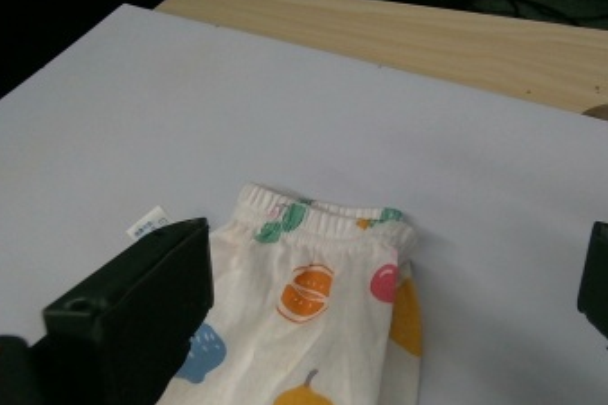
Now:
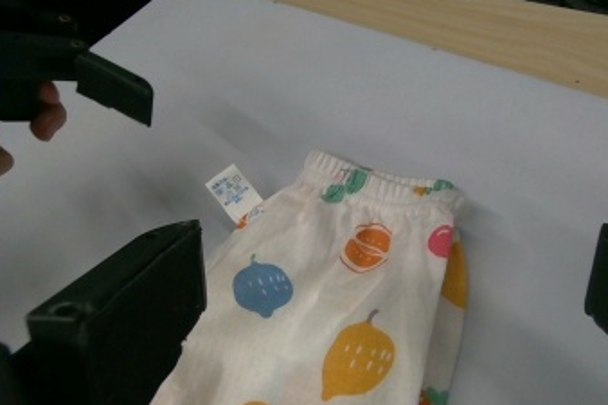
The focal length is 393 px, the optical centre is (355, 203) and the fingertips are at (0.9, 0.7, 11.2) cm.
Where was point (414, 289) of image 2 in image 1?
[357, 342]
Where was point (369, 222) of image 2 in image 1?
[309, 263]
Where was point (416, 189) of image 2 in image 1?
[359, 222]
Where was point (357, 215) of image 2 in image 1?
[295, 255]
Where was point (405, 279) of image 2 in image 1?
[347, 331]
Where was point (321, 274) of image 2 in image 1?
[257, 327]
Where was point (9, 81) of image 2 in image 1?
out of view
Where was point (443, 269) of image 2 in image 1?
[388, 316]
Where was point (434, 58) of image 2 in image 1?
[380, 75]
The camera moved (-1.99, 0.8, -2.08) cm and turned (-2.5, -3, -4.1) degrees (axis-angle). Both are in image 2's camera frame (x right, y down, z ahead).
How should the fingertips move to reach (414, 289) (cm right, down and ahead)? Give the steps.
In image 1: (357, 342)
Lens distortion: small
With the camera's turn undone = (357, 342) rotated by (2.5, 3, 4.1) degrees = (368, 324)
Disparity in x = 368 - 414 = -46 px
Pixels from centre = 368 - 355 = 13 px
Depth = (focal length × move right - pixels from centre × move ahead) / disparity = (393 × (-1.99) - 13 × (-2.08)) / (-46) = (-782.07 - (-27.04)) / (-46) = -755.03 / (-46) = 16.4 cm
Right of the camera = (x - centre x) × depth / focal length = (414 - 355) × 16.4 / 393 = 2.5 cm
Down from the camera = (y - centre y) × depth / focal length = (289 - 203) × 16.4 / 393 = 3.6 cm
Offset = (right, down, depth) - fingertips = (2.5, 3.6, 16.4) - (0.9, 0.7, 11.2) = (1.6, 2.9, 5.2) cm
If I closed now, would that point be between the fingertips? no
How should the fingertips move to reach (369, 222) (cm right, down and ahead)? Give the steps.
In image 1: (309, 263)
Lens distortion: small
With the camera's turn undone = (309, 263) rotated by (2.5, 3, 4.1) degrees = (326, 243)
Disparity in x = 326 - 369 = -43 px
Pixels from centre = 326 - 355 = -29 px
Depth = (focal length × move right - pixels from centre × move ahead) / disparity = (393 × (-1.99) - (-29) × (-2.08)) / (-43) = (-782.07 - 60.32) / (-43) = -842.39 / (-43) = 19.6 cm
Right of the camera = (x - centre x) × depth / focal length = (369 - 355) × 19.6 / 393 = 0.7 cm
Down from the camera = (y - centre y) × depth / focal length = (222 - 203) × 19.6 / 393 = 0.9 cm
Offset = (right, down, depth) - fingertips = (0.7, 0.9, 19.6) - (0.9, 0.7, 11.2) = (-0.2, 0.2, 8.4) cm
If I closed now, would that point be between the fingertips? no
